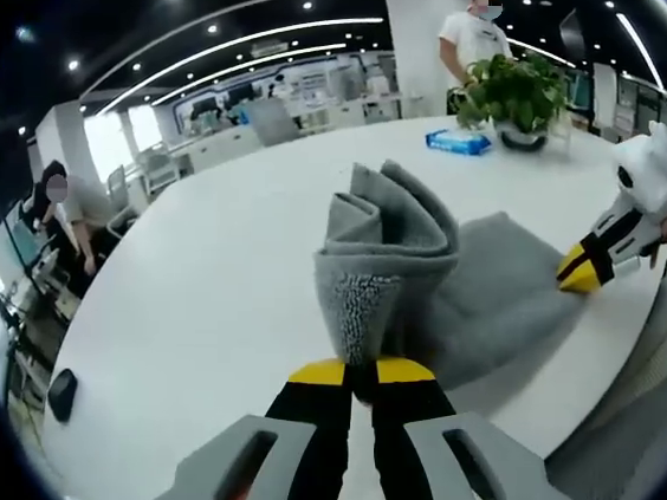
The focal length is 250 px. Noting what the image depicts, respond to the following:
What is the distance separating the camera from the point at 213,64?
4.078 metres

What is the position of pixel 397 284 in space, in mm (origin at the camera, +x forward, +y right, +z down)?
(93, 24, 13)

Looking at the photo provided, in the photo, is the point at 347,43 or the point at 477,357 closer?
the point at 477,357

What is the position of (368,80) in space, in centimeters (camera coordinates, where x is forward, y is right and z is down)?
(288.0, 43.3, -233.9)

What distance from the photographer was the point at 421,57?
100.13 inches

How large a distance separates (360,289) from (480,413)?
0.477 ft

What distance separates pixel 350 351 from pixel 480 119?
79.4cm

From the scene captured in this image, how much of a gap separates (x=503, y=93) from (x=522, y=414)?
71.1cm

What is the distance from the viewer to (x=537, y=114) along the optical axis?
41.7 centimetres

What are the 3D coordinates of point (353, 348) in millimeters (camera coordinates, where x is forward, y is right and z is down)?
(97, 7, 40)

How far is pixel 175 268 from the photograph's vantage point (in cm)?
36.4

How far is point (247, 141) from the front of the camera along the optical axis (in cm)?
236.0

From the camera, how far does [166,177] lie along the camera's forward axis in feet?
7.274

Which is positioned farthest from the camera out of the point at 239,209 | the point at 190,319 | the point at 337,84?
the point at 337,84

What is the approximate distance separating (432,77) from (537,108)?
2.914 metres

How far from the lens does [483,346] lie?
163mm

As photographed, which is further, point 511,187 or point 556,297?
point 511,187

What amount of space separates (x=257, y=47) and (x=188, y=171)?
156.97 inches

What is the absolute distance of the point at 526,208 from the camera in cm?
31.4

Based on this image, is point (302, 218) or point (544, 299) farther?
point (302, 218)

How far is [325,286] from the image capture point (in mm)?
96

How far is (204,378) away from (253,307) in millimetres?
98

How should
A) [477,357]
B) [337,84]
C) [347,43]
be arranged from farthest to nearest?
1. [347,43]
2. [337,84]
3. [477,357]
